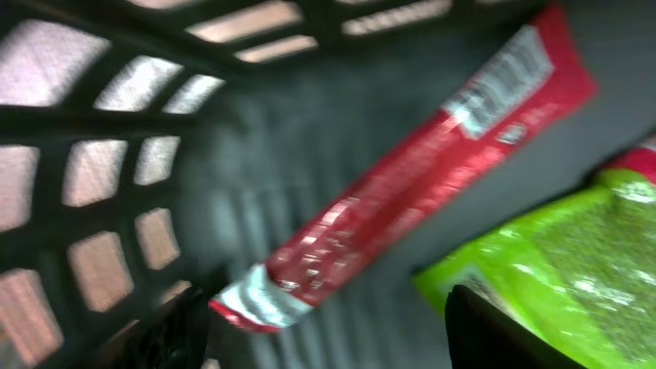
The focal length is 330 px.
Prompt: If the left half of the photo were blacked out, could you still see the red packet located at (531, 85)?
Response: yes

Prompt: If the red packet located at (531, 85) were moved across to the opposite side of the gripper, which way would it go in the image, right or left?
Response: left

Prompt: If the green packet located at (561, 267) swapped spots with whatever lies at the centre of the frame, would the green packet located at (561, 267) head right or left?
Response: left

